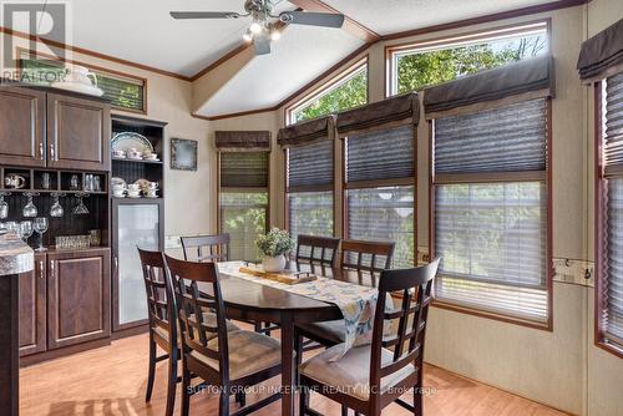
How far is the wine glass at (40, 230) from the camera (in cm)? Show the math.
Edge pixels: (41, 216), (41, 250)
True span: about 30.0 cm
Span in pixels = 250 - 216 = 34 px
Focal length: about 370 px
Depth = focal length * true span / span in pixels = 370 * 30.0 / 34 = 326.5 cm
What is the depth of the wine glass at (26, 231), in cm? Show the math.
Edge pixels: (25, 220), (25, 241)
True span: about 18.0 cm
Span in pixels = 241 - 220 = 21 px
Depth = focal length * true span / span in pixels = 370 * 18.0 / 21 = 317.1 cm
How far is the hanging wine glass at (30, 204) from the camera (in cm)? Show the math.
Edge pixels: (30, 191), (30, 217)
True span: about 23.2 cm
Span in pixels = 217 - 191 = 26 px
Depth = focal length * true span / span in pixels = 370 * 23.2 / 26 = 330.2 cm
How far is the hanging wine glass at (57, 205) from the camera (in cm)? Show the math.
Edge pixels: (56, 192), (56, 217)
True span: about 22.6 cm
Span in pixels = 217 - 192 = 25 px
Depth = focal length * true span / span in pixels = 370 * 22.6 / 25 = 334.5 cm
